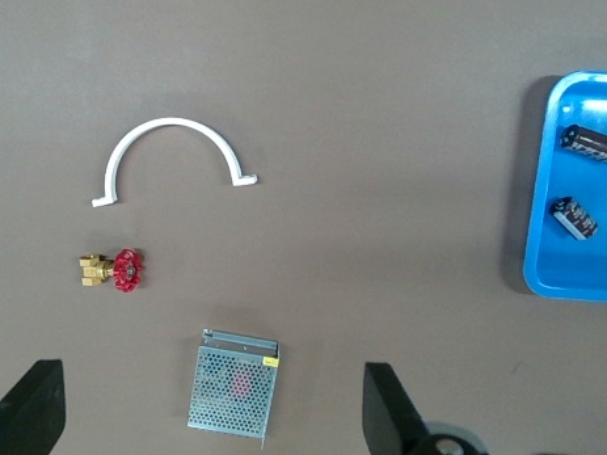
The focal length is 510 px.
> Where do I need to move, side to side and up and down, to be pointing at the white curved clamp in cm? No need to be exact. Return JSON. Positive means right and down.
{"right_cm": 0, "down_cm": -5}
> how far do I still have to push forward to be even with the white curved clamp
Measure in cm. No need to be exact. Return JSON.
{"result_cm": 44}
